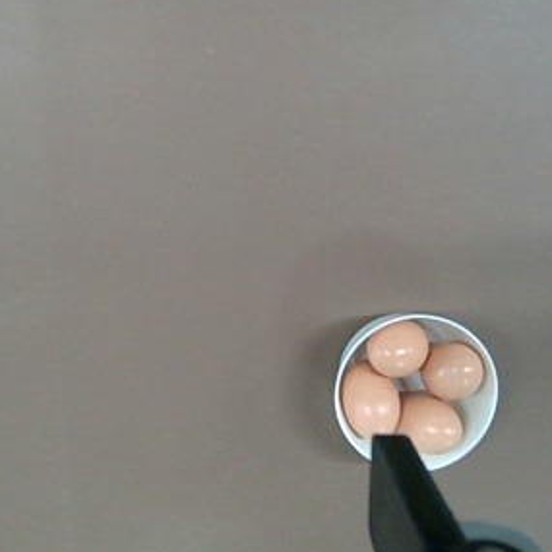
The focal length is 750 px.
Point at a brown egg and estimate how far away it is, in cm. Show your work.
Location: (430, 425)
Endpoints: (398, 424), (461, 424)
Span in the image = 461 - 398 = 63 px
Physical span ≈ 4.4 cm
Depth = focal length · physical span / span in the image = 750 · 4.4 / 63 = 52.4 cm
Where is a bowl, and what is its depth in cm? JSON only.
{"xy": [479, 407], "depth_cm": 54.9}
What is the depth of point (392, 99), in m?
0.560
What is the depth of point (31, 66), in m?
0.555
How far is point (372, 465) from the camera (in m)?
0.145
